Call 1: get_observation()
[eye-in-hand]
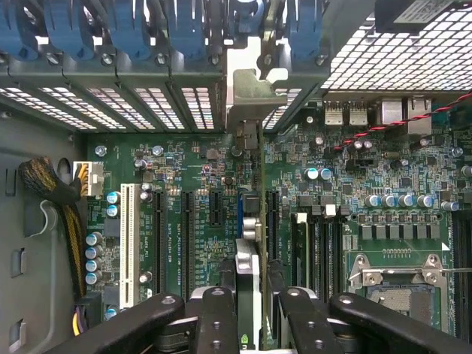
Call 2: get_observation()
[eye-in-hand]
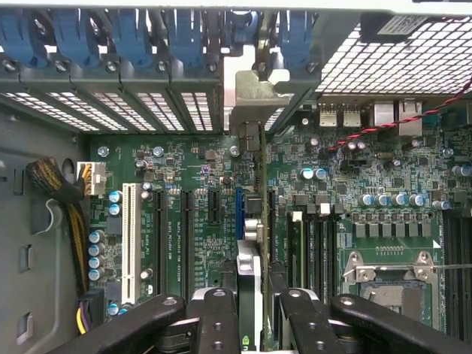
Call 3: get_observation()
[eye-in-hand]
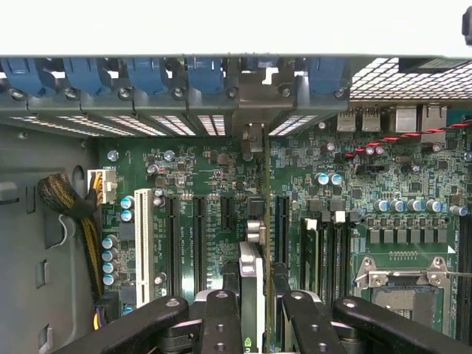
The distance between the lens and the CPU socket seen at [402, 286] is 22.6 cm.
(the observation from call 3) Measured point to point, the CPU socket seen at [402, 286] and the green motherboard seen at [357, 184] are 8.7 cm apart.
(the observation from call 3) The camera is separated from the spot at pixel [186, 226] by 22.3 cm.
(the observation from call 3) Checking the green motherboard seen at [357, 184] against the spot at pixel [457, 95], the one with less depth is the spot at pixel [457, 95].
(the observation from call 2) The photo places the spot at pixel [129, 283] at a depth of 21.0 cm.
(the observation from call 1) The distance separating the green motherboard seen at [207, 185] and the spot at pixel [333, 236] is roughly 10.1 cm.
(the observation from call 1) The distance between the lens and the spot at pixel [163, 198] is 21.4 cm.
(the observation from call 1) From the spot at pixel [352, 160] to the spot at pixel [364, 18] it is 12.7 cm.
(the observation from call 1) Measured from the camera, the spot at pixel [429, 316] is 21.9 cm away.
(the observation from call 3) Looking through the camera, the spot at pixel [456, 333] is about 23.0 cm away.
